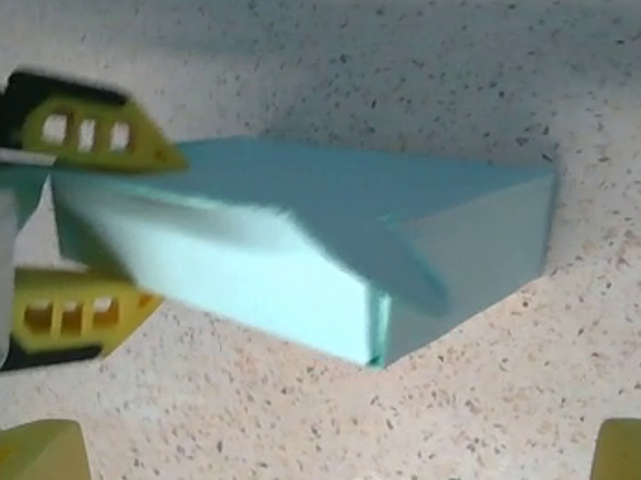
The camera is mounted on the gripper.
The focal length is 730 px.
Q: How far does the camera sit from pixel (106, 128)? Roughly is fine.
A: About 24 cm
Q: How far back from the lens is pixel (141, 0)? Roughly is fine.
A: About 43 cm
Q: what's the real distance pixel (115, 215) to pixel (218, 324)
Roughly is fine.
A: About 14 cm
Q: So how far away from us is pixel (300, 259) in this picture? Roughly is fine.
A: About 18 cm
